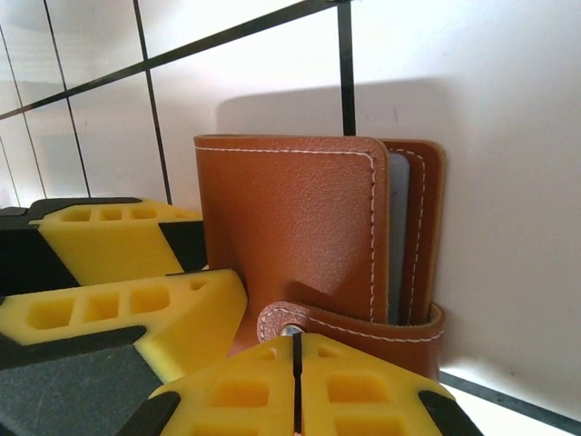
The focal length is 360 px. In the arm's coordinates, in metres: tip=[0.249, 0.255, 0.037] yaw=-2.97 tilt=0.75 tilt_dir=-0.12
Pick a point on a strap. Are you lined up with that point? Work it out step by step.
Strap: pixel (363, 329)
Spot straight below the gripper: (354, 313)
Gap right in the picture ≈ 0.016 m
Gap up in the picture ≈ 0.011 m, after correcting for the viewing angle (in raw pixels, the point is below the landing spot)
Picture right, in the arm's axes = (cos(yaw), sin(yaw)) = (cos(-2.97), sin(-2.97)) = (-0.985, -0.171)
Picture up, in the arm's axes = (-sin(yaw), cos(yaw)) = (0.171, -0.985)
Move = gap right × picture right + gap up × picture up = 0.016 × (-0.985, -0.171) + 0.011 × (0.171, -0.985) = (-0.014, -0.014) m
New position = tip + move = (0.249, 0.255) + (-0.014, -0.014) = (0.235, 0.241) m
Length of the move = √((-0.014)² + (-0.014)²) = 0.01980 m
Lined up (within 0.02 m)? 0.01980 < 0.02, so yes
